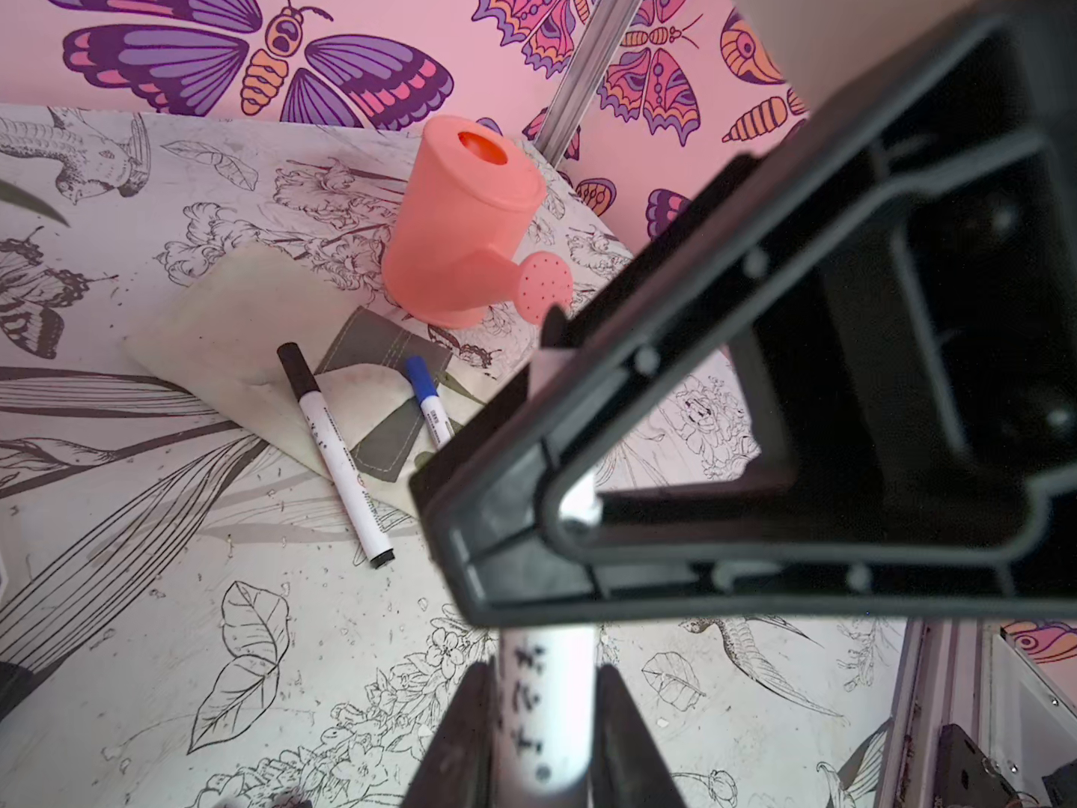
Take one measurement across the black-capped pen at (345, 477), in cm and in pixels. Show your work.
Real span ≈ 13.6 cm
Edge pixels: (284, 344), (384, 563)
Span in the image = √((384 − 284)² + (563 − 344)²) = 241 px
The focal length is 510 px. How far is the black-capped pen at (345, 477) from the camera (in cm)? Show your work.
Distance from the camera = focal length × real span / span in the image = 510 × 13.6 / 241 = 28.8 cm
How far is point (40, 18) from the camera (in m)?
0.331
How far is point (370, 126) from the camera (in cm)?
54.7
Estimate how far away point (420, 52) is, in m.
0.523
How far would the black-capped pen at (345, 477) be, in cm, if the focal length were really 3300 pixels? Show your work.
Distance from the camera = focal length × real span / span in the image = 3300 × 13.6 / 241 = 186.2 cm
